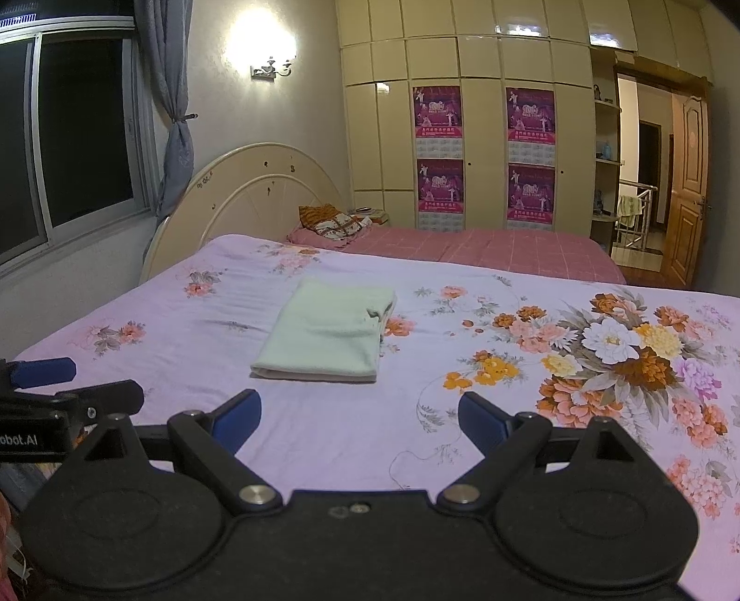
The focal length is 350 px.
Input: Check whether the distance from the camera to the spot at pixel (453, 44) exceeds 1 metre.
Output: yes
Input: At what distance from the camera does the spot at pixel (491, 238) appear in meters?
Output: 2.06
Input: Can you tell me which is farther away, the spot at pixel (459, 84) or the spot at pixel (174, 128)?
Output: spot at pixel (459, 84)
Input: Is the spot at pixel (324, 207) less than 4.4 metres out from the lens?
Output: yes
